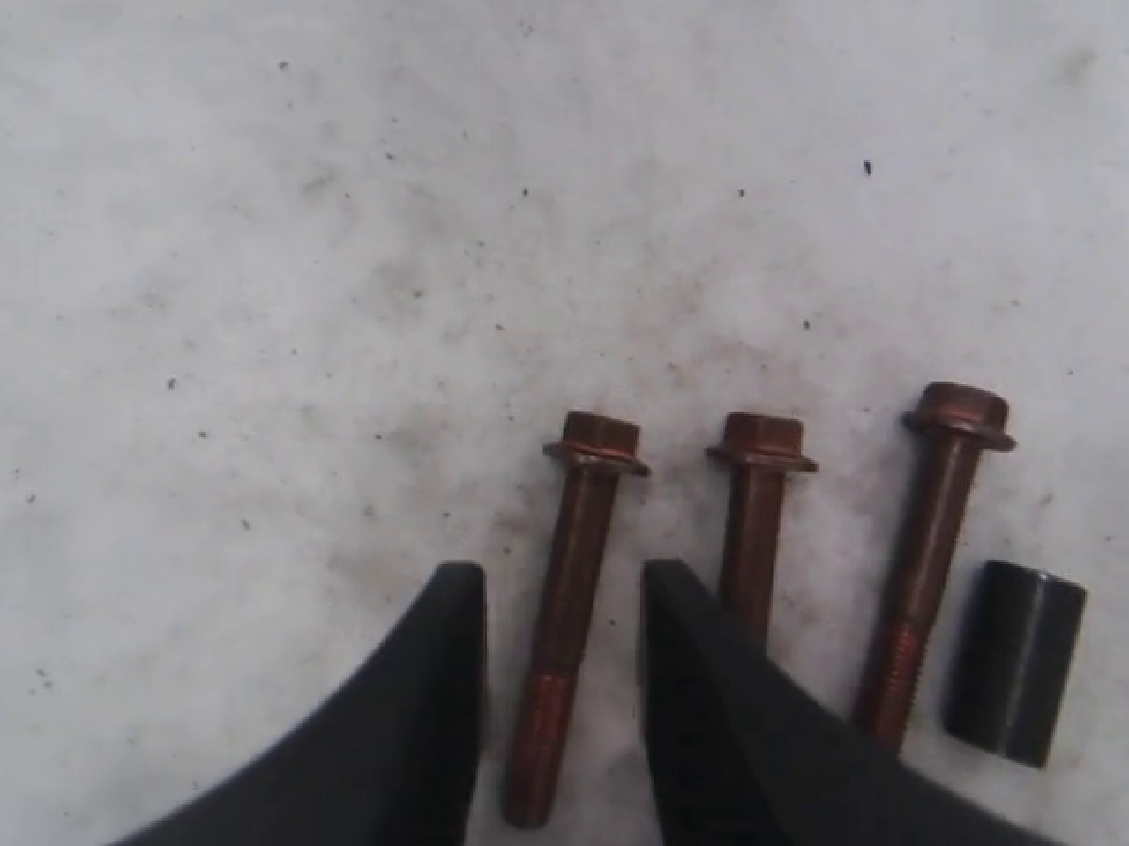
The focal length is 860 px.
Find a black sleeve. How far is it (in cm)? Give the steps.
Pixel: (1016, 663)
Edges: (989, 751), (1035, 570)
Apparent span = √((1035 - 989)² + (751 - 570)²) = 187 px
Real span ≈ 3.3 cm
Distance from the camera = focal length · real span / apparent span = 860 · 3.3 / 187 = 15.2 cm
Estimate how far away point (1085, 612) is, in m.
0.17
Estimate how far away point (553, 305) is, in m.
0.17
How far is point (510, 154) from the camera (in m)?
0.17
